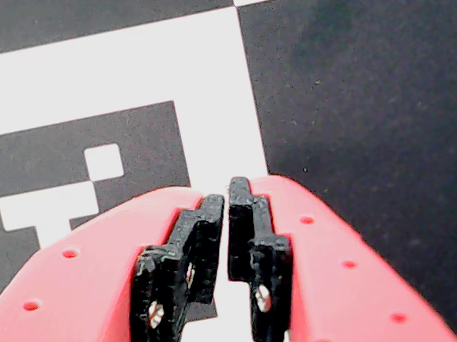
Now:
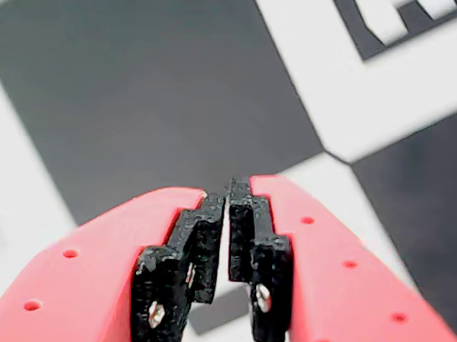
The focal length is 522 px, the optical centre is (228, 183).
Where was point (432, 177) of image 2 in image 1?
[401, 40]
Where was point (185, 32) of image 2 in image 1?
out of view
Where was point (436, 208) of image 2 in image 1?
[398, 83]
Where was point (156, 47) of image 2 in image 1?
out of view
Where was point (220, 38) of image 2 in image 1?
out of view
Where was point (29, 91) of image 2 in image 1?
out of view
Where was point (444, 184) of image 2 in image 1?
[416, 53]
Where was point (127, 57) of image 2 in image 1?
out of view
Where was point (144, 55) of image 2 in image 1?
out of view
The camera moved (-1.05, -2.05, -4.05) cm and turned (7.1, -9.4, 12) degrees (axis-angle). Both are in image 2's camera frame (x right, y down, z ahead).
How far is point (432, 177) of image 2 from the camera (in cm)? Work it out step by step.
In image 1: (401, 40)
Lens distortion: too large to triangulate
Depth by eye ≈ 12.8 cm
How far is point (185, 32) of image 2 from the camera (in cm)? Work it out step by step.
In image 1: out of view, so can't triangulate
Depth by eye ≈ 14.7 cm
